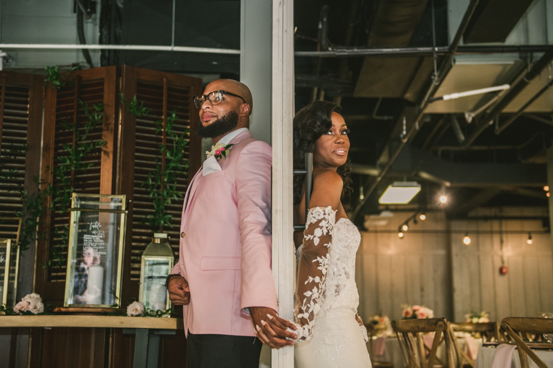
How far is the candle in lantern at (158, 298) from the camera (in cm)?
318.8
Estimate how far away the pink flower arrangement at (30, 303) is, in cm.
302.0
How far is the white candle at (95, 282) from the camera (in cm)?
306.2
